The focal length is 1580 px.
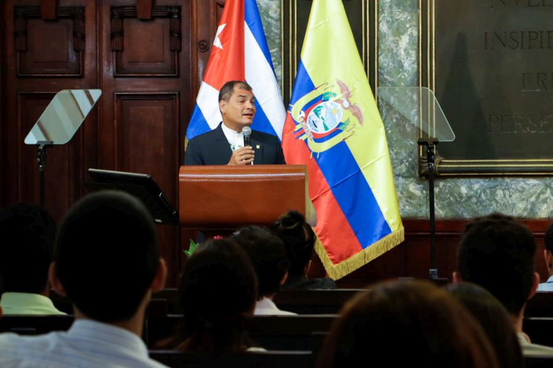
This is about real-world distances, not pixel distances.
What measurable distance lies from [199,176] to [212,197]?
129 mm

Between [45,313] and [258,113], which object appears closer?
[45,313]

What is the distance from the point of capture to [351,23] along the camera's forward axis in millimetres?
12953

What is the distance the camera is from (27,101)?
44.4 feet

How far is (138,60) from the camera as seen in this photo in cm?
1337

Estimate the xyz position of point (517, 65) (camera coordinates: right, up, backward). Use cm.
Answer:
(196, 97, -1289)

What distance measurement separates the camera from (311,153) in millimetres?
11914

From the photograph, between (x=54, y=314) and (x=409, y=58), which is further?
(x=409, y=58)

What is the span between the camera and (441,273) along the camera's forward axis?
502 inches

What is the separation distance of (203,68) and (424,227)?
7.32 feet

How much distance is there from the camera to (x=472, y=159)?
505 inches

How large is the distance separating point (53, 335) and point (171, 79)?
11007mm

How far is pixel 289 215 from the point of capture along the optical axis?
21.9 feet

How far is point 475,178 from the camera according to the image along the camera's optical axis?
12875 millimetres

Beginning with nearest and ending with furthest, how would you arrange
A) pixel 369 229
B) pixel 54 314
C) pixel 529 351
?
pixel 529 351 < pixel 54 314 < pixel 369 229

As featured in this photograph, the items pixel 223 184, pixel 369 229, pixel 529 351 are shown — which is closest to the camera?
pixel 529 351

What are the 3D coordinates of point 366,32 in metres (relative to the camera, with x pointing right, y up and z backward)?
(0.74, 1.24, -12.91)

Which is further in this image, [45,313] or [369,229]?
[369,229]

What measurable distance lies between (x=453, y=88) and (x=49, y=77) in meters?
3.43

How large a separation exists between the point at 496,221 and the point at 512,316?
0.47 m

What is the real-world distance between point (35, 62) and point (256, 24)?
2.31 meters

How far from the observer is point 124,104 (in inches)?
531

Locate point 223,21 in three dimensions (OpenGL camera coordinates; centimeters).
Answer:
(-41, 125, -1216)
